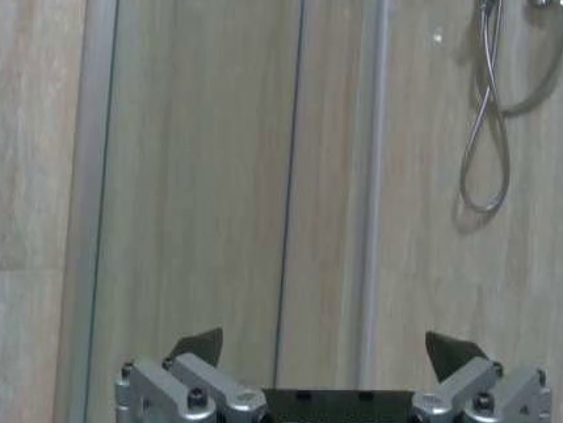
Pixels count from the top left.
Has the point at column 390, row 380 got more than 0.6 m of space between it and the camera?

yes

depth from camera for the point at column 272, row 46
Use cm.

96.3 cm

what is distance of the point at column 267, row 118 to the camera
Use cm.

96.8 cm

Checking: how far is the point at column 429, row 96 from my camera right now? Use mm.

1143 mm

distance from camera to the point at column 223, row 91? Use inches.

33.2 in

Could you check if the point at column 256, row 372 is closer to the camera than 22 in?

no

